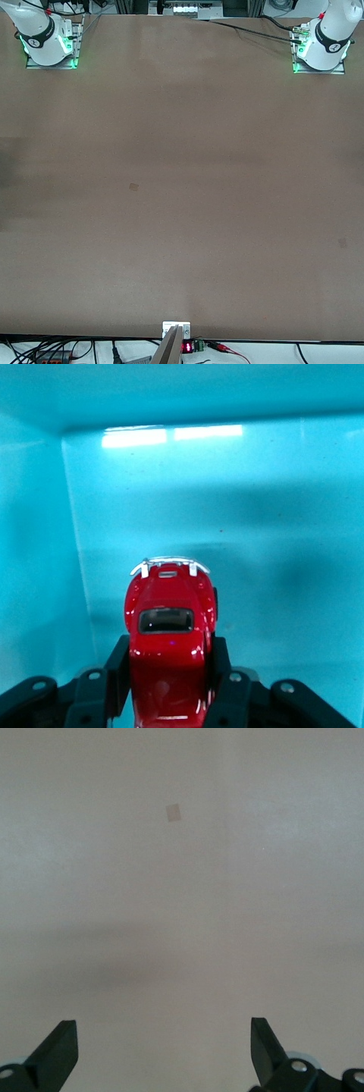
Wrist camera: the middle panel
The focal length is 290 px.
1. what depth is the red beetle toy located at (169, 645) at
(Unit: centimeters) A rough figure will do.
13 cm
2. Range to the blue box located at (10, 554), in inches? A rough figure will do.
6 in
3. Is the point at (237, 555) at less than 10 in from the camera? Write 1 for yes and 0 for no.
1
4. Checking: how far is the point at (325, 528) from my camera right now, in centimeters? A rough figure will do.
20 cm
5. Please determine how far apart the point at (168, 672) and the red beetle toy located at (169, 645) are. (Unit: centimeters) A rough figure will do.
1 cm
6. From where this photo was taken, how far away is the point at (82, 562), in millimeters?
223 mm
